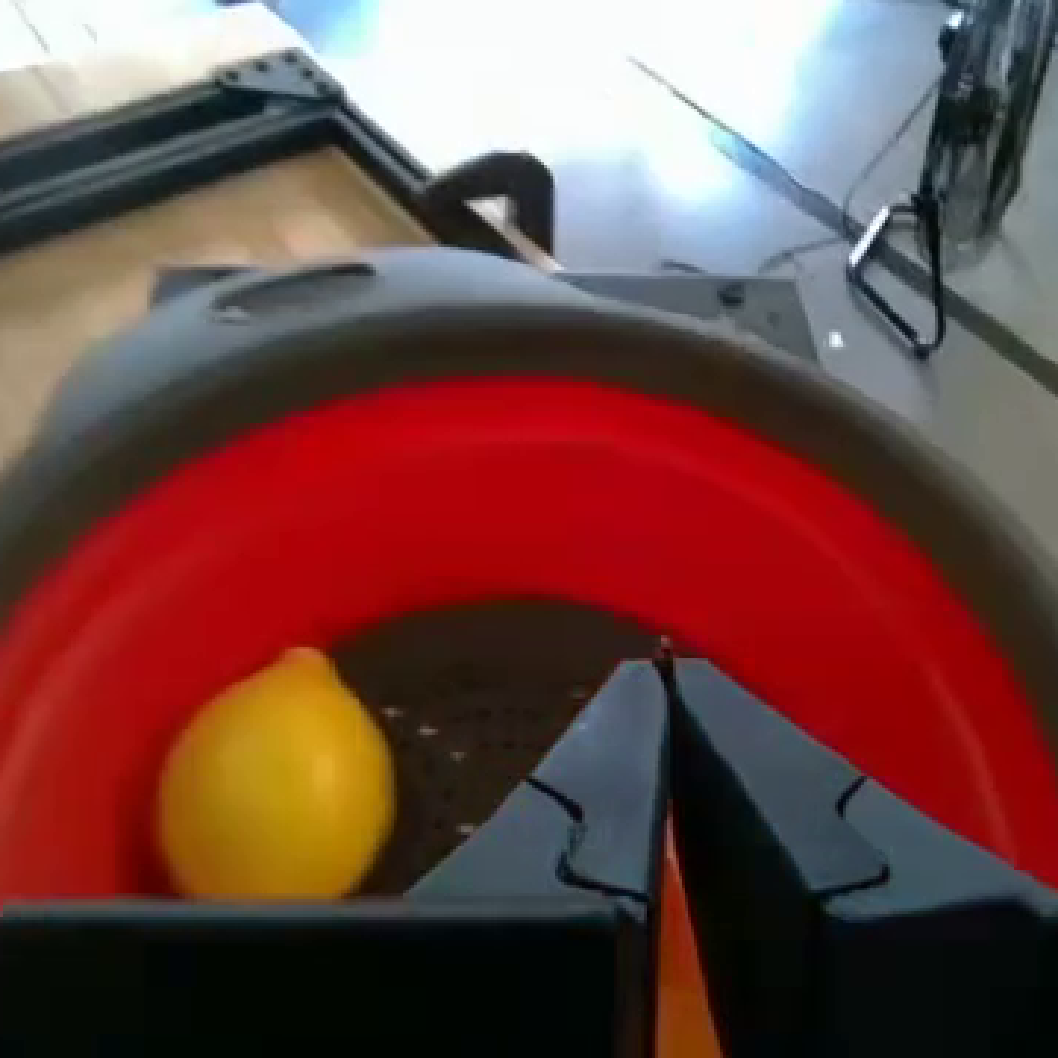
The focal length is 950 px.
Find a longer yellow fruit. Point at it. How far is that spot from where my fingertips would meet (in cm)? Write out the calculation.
Where the fingertips would meet: pixel (678, 690), depth ≈ 10.9 cm
Longer yellow fruit: pixel (277, 768), depth ≈ 17.2 cm
Forward = object depth − fingertip depth = 17.2 − 10.9 = 6.3 cm
Right of the fingertips ≈ -6.6 cm
Down from the fingertips ≈ 2.5 cm
Total distance = √(forward² + right² + down²) = √(6.3² + (-6.6)² + 2.5²) = 9.5 cm
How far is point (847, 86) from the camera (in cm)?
231.6
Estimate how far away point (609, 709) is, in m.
0.09
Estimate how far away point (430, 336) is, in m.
0.19
